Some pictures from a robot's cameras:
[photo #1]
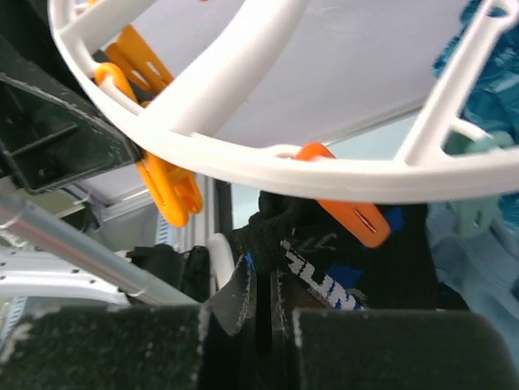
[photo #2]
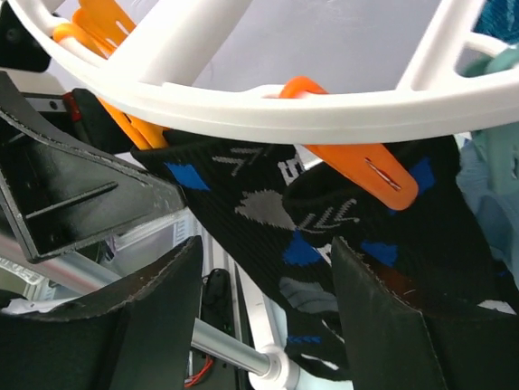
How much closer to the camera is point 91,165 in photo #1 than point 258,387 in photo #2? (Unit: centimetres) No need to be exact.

22 cm

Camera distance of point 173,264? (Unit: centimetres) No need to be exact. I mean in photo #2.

~12 cm

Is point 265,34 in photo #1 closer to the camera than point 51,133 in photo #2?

Yes

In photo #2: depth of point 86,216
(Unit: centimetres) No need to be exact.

~20 cm

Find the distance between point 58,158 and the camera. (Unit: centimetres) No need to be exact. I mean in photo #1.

~20 cm

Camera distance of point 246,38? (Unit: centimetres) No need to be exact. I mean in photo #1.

~13 cm

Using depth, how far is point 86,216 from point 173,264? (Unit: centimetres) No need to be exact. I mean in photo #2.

~11 cm

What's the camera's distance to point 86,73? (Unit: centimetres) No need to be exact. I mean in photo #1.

~17 cm

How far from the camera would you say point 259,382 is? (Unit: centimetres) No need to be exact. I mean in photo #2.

~42 cm

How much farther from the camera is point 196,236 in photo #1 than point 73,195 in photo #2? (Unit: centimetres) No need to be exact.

43 cm

